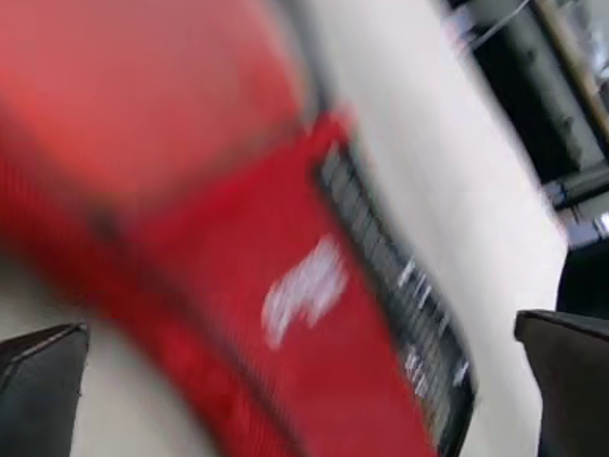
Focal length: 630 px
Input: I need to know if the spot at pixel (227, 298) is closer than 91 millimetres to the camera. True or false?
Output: false
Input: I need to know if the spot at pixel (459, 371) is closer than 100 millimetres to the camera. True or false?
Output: false
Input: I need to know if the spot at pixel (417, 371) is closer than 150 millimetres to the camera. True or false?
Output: false
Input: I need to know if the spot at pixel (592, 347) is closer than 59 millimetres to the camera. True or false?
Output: false
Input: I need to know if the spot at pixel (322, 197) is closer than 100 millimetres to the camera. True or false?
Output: false
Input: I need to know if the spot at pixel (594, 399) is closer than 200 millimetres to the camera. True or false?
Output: true
